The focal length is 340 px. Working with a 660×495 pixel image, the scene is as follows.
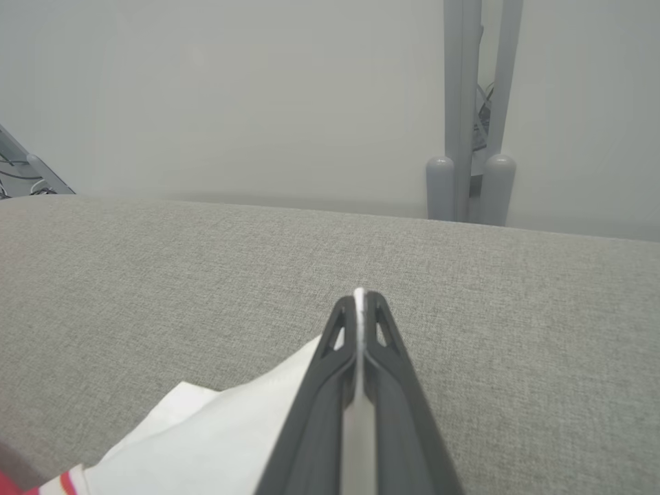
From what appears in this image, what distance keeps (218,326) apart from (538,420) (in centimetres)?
17.7

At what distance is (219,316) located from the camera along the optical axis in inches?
8.49

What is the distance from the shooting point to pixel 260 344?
0.639 ft

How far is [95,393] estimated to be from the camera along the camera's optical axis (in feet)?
0.631

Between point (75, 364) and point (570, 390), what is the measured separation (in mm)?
273

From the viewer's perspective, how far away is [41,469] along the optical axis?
6.60 inches

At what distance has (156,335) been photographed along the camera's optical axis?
0.215 m

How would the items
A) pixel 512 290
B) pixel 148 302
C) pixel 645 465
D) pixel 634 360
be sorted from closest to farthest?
pixel 645 465, pixel 634 360, pixel 512 290, pixel 148 302

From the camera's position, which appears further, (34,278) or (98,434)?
(34,278)

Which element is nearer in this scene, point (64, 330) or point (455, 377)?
point (455, 377)

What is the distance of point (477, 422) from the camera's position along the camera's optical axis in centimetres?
14.6

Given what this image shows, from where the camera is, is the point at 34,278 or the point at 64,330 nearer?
the point at 64,330

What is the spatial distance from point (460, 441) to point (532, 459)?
0.096 ft

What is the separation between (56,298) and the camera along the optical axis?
10.29 inches

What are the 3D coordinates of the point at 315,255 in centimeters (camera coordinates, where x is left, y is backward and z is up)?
(1.0, -24.2, -0.6)

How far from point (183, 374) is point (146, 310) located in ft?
0.216

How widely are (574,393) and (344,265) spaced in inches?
5.67

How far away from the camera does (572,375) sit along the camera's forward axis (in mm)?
152

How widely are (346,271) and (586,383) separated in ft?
0.469

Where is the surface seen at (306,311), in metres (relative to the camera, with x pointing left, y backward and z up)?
(0.014, -0.205, -0.038)

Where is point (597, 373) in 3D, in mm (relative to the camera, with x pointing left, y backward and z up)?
(-129, -151, -61)

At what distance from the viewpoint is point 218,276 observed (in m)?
0.246

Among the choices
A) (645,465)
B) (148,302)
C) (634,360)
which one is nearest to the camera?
(645,465)
